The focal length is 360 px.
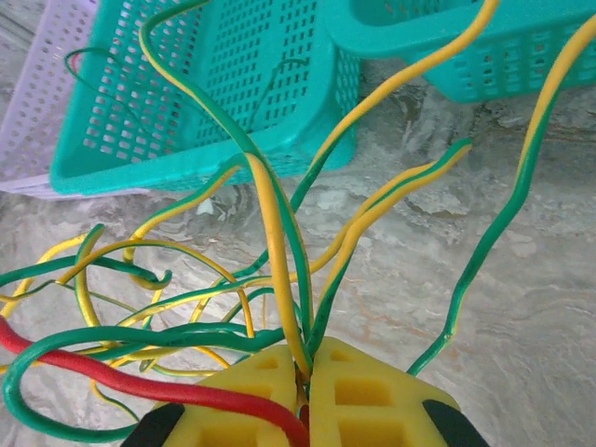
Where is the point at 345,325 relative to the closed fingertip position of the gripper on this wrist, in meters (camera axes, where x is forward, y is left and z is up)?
(0.143, -0.029, -0.031)

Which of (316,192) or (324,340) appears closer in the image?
(324,340)

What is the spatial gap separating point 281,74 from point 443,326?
0.825ft

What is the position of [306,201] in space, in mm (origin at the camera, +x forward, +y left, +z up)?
(281, -6, 17)

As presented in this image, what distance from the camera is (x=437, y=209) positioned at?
22.5 cm

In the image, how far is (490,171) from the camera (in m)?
0.21

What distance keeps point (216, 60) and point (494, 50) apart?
1.017 feet

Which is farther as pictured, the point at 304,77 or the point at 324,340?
the point at 304,77

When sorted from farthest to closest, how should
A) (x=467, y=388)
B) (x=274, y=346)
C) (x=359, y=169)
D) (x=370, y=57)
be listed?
(x=359, y=169), (x=467, y=388), (x=370, y=57), (x=274, y=346)

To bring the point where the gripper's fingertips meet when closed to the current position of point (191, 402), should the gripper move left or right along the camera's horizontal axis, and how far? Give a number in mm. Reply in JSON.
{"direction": "left", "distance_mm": 19}

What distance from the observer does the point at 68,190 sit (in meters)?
0.27

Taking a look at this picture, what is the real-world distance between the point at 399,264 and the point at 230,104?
0.23 meters

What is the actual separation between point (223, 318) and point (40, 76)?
471 millimetres

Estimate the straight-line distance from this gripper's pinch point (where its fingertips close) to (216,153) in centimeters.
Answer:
12.7

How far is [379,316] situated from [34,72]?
570mm

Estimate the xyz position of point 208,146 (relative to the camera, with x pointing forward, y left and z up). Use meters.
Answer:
(0.193, 0.049, 0.041)

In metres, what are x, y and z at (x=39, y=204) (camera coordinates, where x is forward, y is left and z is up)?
(0.546, 0.394, 0.030)

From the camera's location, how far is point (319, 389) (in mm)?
67

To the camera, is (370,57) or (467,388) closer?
(370,57)

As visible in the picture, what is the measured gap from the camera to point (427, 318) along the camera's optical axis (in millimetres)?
211

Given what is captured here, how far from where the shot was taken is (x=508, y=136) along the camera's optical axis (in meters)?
0.21

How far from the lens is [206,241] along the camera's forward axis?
328mm

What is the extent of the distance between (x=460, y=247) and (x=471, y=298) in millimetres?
30

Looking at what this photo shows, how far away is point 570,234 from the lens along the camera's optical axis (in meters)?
0.18

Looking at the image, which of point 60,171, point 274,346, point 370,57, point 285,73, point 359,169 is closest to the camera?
point 274,346

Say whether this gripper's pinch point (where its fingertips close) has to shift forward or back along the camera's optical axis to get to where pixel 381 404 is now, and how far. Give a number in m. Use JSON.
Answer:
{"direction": "back", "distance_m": 0.024}

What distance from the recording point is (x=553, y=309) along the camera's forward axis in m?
0.18
